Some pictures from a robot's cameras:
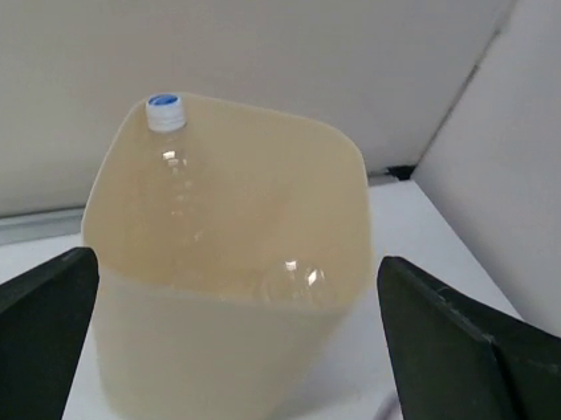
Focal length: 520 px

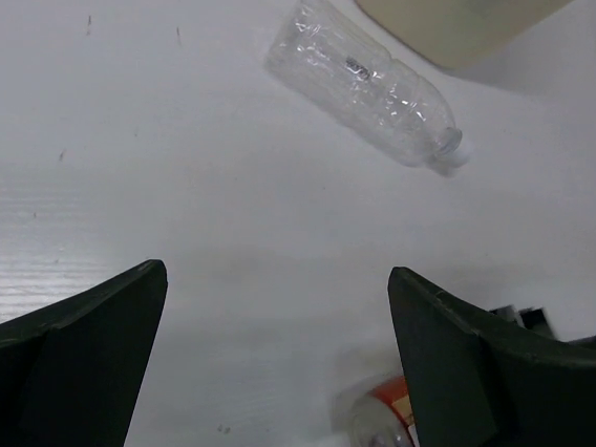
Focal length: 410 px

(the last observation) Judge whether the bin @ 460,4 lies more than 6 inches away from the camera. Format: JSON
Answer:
{"estimate": true}
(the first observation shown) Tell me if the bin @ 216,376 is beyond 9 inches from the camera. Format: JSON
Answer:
{"estimate": true}
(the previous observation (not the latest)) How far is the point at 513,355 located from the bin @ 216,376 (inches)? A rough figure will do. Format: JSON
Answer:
{"estimate_in": 14}
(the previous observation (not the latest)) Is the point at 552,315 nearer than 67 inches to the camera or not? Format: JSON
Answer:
{"estimate": true}
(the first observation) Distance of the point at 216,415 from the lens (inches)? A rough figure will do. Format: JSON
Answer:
{"estimate_in": 19}
